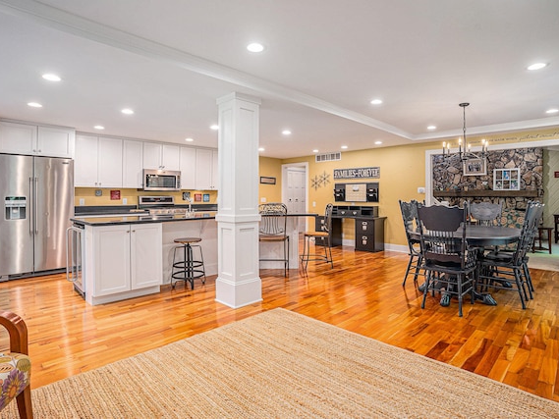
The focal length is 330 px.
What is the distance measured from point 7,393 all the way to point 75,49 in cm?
237

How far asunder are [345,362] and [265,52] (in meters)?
2.53

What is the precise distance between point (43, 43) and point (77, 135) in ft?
12.2

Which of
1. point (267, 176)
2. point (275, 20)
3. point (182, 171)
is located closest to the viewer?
point (275, 20)

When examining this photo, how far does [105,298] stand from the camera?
3.60 meters

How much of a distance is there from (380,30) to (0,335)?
3945mm

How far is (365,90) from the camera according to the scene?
3.75m

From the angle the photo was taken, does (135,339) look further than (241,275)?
No

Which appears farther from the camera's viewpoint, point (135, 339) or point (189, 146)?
point (189, 146)

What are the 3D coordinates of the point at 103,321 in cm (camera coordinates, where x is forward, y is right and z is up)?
(307, -164, -105)

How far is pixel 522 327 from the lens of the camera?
285 cm

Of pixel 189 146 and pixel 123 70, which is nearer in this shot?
pixel 123 70

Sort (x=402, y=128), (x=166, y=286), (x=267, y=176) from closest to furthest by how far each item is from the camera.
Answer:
(x=166, y=286), (x=402, y=128), (x=267, y=176)

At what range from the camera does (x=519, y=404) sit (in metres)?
1.77

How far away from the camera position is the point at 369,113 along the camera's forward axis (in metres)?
4.74

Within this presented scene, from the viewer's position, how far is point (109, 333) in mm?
2806

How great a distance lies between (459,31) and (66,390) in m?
3.58

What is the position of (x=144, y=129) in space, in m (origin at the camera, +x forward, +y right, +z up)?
(5.53, -2.27, 1.36)

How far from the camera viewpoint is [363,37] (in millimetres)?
2508

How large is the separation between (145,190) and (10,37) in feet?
14.7

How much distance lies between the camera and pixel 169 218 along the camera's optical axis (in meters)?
4.10

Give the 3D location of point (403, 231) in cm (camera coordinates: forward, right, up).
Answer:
(692, 266, -46)

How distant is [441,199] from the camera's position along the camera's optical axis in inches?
290
